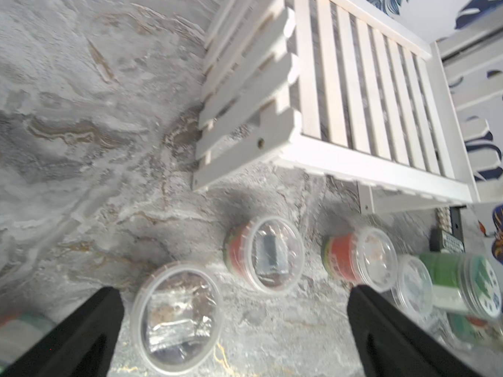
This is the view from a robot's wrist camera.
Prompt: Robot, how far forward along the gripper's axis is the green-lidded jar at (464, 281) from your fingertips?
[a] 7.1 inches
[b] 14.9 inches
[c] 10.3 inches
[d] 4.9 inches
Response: a

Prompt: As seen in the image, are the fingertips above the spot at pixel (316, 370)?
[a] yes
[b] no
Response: a

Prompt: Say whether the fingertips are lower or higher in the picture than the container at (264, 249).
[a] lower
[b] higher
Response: a

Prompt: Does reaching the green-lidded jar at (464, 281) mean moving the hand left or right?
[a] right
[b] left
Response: a

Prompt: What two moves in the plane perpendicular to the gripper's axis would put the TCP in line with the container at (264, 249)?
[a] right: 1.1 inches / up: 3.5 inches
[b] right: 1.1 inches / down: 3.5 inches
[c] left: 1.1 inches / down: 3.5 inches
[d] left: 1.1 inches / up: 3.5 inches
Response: b

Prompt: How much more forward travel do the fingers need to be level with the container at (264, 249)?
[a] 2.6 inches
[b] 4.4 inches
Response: b

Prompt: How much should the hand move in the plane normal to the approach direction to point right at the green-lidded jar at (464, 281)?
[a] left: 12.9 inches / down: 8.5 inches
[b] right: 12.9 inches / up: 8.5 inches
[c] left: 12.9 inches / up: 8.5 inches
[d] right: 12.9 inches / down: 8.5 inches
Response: d

